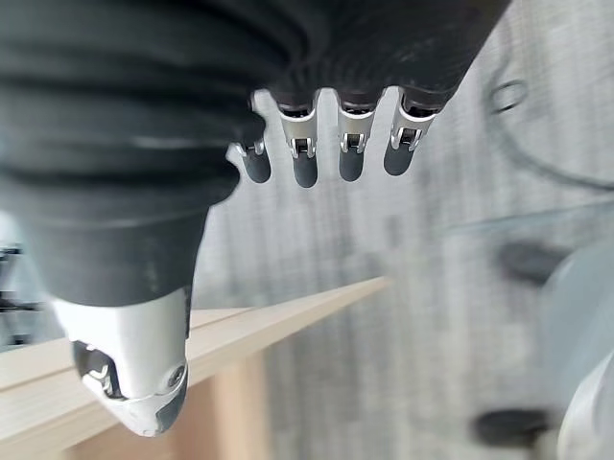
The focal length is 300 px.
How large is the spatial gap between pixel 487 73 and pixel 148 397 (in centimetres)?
68.7

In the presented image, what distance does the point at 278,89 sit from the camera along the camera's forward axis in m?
0.07

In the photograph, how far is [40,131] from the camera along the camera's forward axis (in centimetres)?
4.1

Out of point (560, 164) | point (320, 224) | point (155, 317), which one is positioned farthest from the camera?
point (320, 224)

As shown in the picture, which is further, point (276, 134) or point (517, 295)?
point (276, 134)

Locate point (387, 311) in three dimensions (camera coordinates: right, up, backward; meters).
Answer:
(0.205, -0.146, -0.647)

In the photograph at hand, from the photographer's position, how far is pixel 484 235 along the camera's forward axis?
550 millimetres

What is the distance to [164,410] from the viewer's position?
7.8 centimetres

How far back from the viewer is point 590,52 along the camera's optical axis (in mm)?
467

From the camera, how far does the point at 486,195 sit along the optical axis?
21.44 inches

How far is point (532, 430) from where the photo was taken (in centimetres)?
52.4

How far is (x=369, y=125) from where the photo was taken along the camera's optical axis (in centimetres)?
15.6

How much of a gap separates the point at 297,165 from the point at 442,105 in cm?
7.7

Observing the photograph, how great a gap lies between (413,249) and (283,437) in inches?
23.91

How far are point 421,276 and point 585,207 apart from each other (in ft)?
0.89

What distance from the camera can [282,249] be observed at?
774 millimetres

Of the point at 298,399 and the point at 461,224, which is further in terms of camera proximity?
the point at 298,399

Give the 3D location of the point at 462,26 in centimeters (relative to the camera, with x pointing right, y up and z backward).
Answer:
(3.8, 4.7, -6.6)

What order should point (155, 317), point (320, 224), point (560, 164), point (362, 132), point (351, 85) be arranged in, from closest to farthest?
point (155, 317), point (351, 85), point (362, 132), point (560, 164), point (320, 224)

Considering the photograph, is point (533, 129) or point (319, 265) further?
point (319, 265)

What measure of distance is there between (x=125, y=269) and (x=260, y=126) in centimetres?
4.0

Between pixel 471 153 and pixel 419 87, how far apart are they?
559 mm

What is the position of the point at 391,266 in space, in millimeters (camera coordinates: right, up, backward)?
(212, -49, -636)
